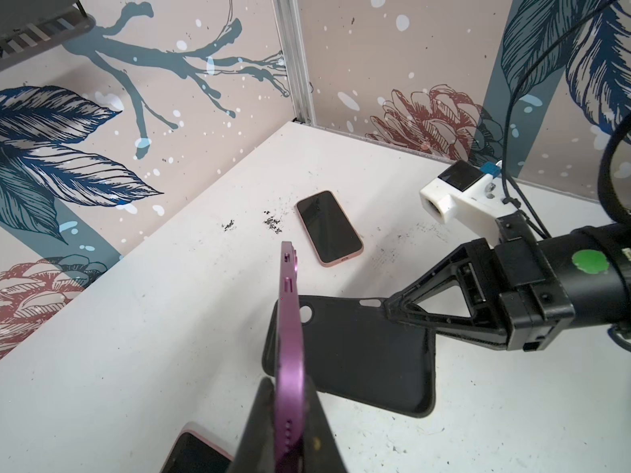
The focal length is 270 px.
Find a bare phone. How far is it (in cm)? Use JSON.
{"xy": [335, 241], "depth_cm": 44.3}
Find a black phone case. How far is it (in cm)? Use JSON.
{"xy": [391, 376], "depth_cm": 21.2}
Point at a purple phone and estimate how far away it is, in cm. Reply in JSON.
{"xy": [290, 370], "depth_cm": 7.2}
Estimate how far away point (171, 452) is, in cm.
31.1
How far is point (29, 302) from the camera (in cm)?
48.6
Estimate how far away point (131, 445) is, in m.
0.337
